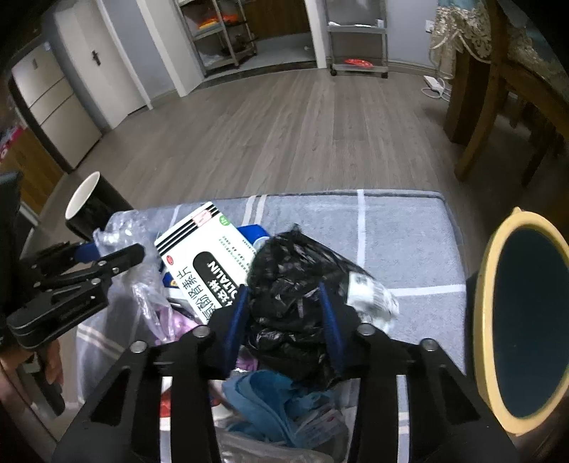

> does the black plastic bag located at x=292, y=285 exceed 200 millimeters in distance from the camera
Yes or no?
no
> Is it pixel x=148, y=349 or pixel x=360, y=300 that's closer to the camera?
pixel x=148, y=349
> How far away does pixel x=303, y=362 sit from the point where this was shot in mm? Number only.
100
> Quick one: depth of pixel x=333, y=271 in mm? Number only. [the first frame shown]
115
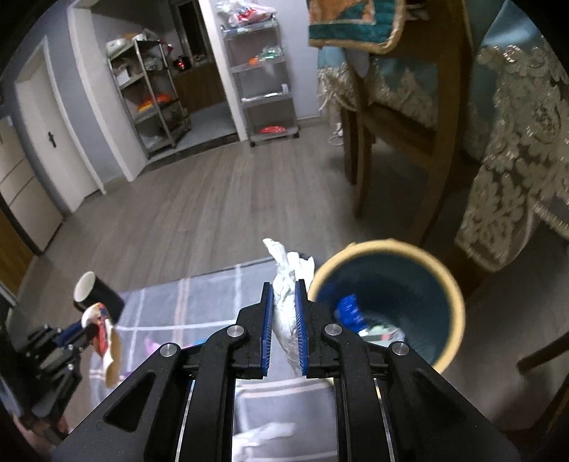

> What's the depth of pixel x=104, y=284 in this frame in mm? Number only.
363
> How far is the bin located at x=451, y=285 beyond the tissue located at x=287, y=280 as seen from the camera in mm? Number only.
139
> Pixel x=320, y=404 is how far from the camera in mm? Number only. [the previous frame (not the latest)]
130
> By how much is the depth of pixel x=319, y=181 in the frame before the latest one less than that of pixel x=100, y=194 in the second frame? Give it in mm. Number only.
1105
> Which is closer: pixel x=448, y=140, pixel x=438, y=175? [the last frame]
pixel x=448, y=140
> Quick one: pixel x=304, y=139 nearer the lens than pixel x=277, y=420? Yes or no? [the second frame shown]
no
